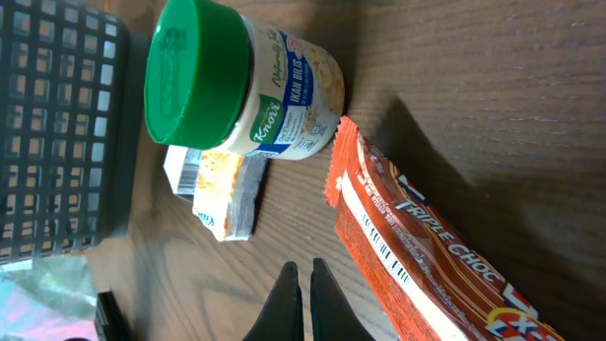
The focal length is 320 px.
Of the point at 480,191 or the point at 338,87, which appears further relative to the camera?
the point at 338,87

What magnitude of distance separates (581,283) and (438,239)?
0.133 ft

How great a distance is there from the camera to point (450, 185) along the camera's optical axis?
12.6 centimetres

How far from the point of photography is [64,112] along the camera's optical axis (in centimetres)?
40.3

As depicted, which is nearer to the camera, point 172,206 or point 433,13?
point 433,13

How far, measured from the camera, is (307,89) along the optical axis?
0.15 metres

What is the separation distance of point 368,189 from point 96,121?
0.45 m

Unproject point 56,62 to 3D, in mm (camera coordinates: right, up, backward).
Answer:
(-305, 134, -388)

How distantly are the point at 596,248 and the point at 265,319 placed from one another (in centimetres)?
9.8

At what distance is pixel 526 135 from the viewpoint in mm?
108

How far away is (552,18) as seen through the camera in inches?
4.12

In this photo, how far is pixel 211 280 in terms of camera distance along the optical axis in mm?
275

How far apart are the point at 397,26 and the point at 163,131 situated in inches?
4.56

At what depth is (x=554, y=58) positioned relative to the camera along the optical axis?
0.340 ft

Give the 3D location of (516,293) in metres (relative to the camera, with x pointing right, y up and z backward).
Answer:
(0.067, -0.039, -0.101)

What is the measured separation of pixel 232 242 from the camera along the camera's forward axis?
0.828ft

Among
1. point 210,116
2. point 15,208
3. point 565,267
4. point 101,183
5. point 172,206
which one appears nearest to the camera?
point 565,267

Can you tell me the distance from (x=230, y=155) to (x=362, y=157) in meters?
0.10

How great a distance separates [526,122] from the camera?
0.11 metres

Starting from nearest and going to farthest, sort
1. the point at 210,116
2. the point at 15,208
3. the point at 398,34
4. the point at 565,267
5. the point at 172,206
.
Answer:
the point at 565,267 < the point at 210,116 < the point at 398,34 < the point at 172,206 < the point at 15,208

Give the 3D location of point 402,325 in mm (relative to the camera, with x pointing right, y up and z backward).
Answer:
(35, -54, -112)

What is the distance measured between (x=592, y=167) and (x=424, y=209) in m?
0.05
